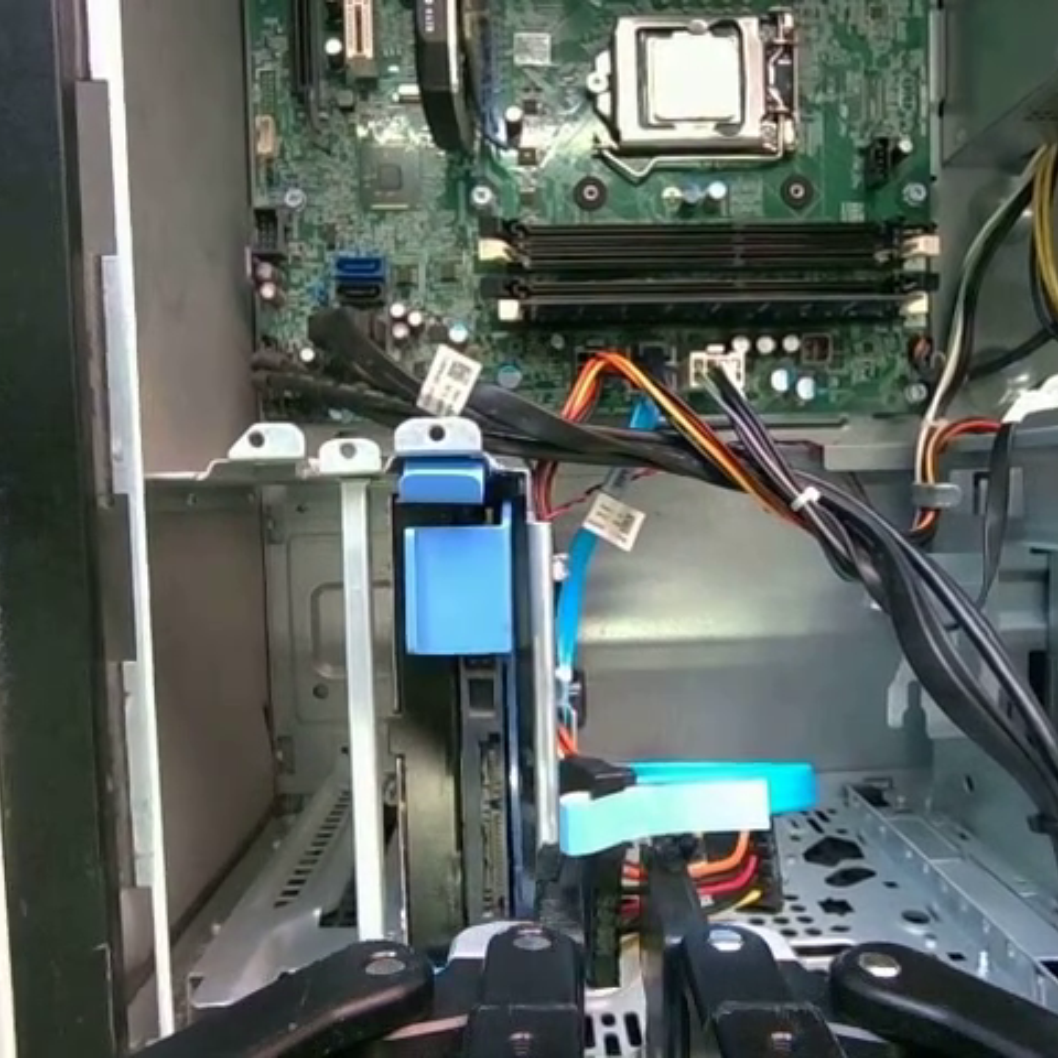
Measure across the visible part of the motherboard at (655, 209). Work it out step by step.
Actual size: about 24.3 cm
Edge pixels: (254, 209), (931, 209)
Apparent size = 931 - 254 = 677 px
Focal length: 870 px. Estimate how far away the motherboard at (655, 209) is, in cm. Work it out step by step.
Distance from the camera = focal length * actual size / apparent size = 870 * 24.3 / 677 = 31.2 cm
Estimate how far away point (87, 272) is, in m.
0.16
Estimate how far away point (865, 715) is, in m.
0.35
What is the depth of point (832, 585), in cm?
34.3
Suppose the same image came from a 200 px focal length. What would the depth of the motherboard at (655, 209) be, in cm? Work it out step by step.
Distance from the camera = focal length * actual size / apparent size = 200 * 24.3 / 677 = 7.2 cm
